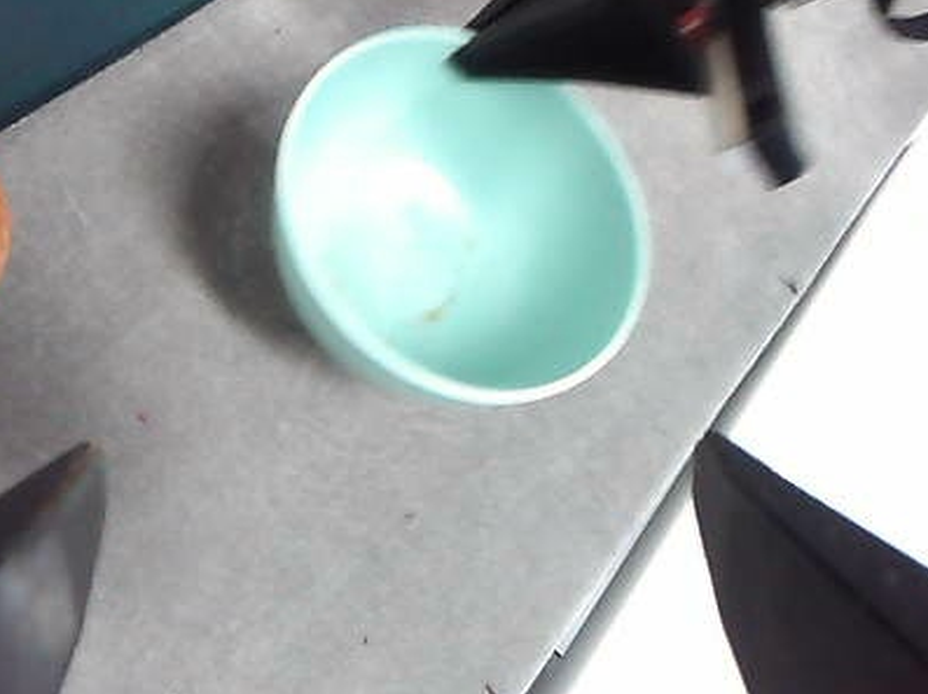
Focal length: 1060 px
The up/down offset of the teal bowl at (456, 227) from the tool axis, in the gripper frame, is 7.1 cm down.
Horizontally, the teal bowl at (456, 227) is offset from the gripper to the right.
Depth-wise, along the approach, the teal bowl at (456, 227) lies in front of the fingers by 26.2 cm.
